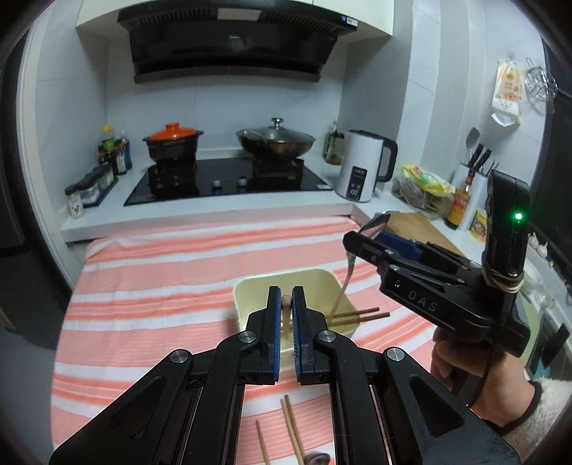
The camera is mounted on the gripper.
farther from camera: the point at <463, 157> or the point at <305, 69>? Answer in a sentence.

It's the point at <305, 69>.

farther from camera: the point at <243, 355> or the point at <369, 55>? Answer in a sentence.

It's the point at <369, 55>.

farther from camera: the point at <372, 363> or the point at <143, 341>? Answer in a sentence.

It's the point at <143, 341>.

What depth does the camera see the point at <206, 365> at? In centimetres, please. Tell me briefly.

About 6.4 centimeters from the camera.

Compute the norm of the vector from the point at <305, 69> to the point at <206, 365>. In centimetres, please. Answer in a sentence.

My estimate is 114.1 centimeters.

